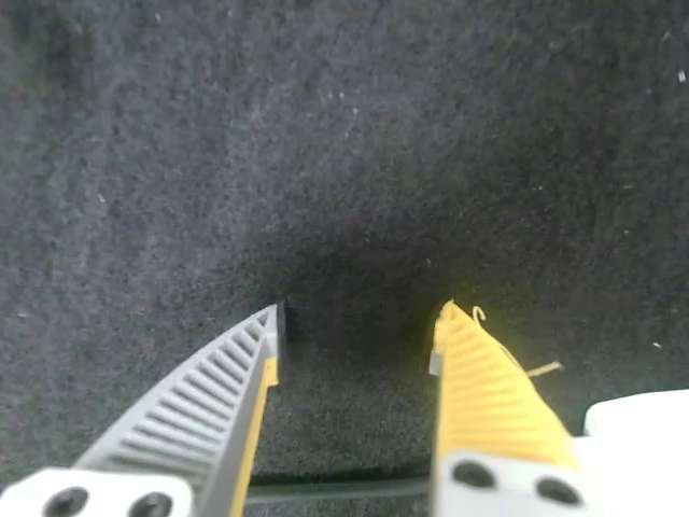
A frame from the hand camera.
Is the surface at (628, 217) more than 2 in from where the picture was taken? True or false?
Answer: true
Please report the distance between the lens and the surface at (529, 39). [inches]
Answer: roughly 3.8 in
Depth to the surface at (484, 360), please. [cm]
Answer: roughly 10.0 cm
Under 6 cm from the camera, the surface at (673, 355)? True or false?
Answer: false
